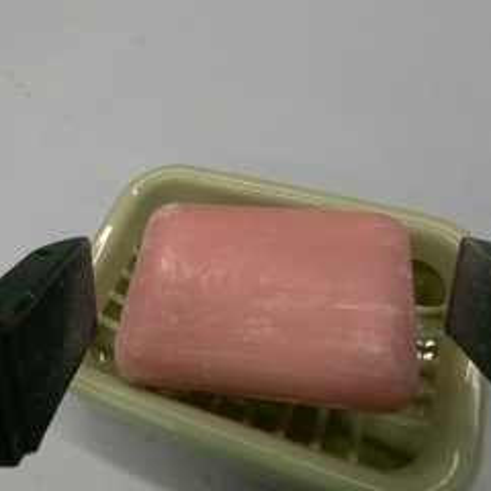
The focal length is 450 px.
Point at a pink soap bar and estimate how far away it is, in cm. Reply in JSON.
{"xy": [269, 316], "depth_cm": 11.1}
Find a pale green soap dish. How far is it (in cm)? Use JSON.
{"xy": [311, 447], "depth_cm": 11.1}
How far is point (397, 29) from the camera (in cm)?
23.8
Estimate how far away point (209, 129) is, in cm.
21.4
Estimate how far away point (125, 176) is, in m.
0.204
